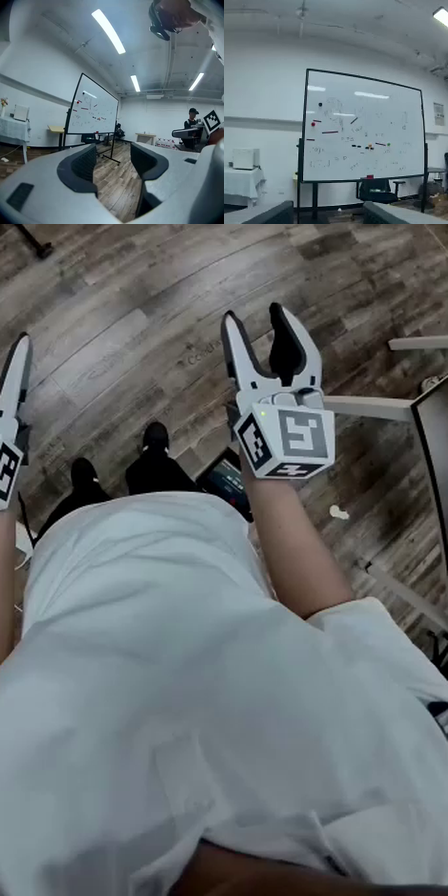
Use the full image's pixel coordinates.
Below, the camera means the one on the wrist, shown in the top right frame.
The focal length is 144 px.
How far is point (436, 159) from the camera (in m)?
3.093
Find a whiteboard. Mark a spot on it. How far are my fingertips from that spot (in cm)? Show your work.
Where the fingertips would meet: at (317, 200), depth ≈ 10.7 cm
Whiteboard: at (363, 127), depth ≈ 123.3 cm
Ahead = object depth - fingertip depth = 123.3 - 10.7 = 112.6 cm
Right of the fingertips ≈ 33.3 cm
Down from the fingertips ≈ -9.7 cm
Total distance = √(ahead² + right² + down²) = √(112.6² + 33.3² + (-9.7)²) = 117.8 cm
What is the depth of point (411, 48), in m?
2.581
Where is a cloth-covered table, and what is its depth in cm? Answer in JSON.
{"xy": [226, 180], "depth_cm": 150.4}
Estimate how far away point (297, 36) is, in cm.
249.2
